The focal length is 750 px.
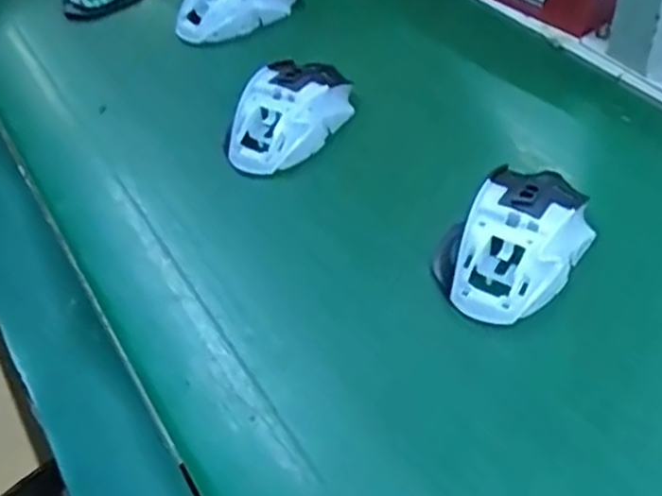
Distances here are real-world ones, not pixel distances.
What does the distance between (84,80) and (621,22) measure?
419 mm

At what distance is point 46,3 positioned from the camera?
0.684 m

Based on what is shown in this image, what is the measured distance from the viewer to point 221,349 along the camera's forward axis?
0.409 m

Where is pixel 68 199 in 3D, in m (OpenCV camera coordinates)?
(-0.179, -0.033, 0.503)

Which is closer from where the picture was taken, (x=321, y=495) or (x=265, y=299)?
(x=321, y=495)

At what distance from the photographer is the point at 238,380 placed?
0.395 meters

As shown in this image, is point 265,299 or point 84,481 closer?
point 84,481

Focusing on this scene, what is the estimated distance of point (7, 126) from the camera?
0.554m

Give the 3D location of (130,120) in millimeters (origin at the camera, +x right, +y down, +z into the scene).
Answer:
(-155, -99, 571)

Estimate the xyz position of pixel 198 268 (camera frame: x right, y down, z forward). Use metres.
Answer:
(-0.081, 0.013, 0.455)

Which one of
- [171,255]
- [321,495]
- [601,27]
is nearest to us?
[321,495]

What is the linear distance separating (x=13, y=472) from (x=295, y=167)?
0.279 m

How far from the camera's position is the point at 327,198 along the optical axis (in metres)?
0.487

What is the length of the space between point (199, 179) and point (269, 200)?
5.3cm

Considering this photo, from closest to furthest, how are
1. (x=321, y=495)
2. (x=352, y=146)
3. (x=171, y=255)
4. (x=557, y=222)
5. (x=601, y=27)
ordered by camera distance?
(x=321, y=495), (x=557, y=222), (x=171, y=255), (x=352, y=146), (x=601, y=27)

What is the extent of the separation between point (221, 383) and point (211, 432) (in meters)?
0.027

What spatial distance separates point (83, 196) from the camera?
1.667 ft

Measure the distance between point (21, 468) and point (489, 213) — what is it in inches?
13.75

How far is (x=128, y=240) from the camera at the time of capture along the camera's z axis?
1.545 feet

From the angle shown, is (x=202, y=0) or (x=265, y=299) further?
(x=202, y=0)

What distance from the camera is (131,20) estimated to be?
65.5 centimetres

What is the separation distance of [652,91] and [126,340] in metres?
0.396

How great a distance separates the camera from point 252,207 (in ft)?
1.597
